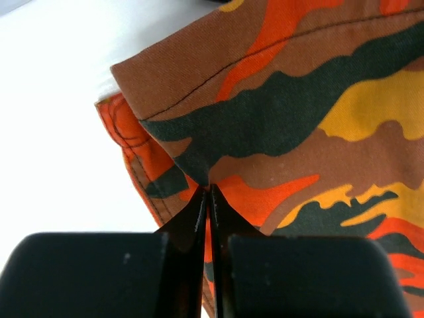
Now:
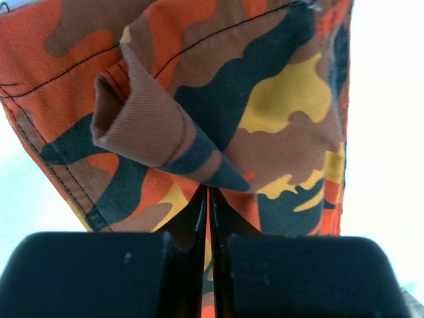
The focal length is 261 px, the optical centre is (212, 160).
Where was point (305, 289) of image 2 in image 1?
on the gripper
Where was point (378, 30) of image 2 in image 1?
out of view
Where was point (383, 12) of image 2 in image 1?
out of view
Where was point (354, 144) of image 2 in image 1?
out of view
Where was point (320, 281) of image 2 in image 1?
on the gripper
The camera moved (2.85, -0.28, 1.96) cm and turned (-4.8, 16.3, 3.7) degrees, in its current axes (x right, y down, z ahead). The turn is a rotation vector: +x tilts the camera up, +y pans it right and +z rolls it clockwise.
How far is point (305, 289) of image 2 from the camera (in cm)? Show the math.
Match in image 1: it moves with the camera, so can't triangulate
Depth ≈ 3.0 cm
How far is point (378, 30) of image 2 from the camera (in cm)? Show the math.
Match in image 1: out of view, so can't triangulate
Depth ≈ 16.8 cm
